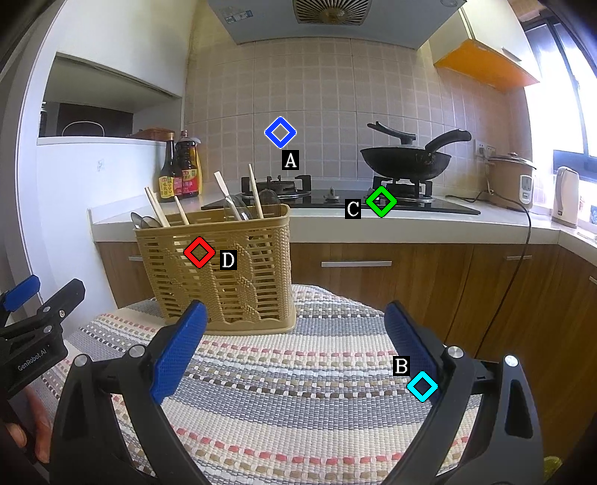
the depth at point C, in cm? 55.2 centimeters
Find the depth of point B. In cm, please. 6.3 centimeters
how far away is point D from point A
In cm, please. 82.5 centimeters
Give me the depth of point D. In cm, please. 22.4 centimeters
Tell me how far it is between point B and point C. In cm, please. 54.1 centimeters
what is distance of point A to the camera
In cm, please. 89.4 centimeters
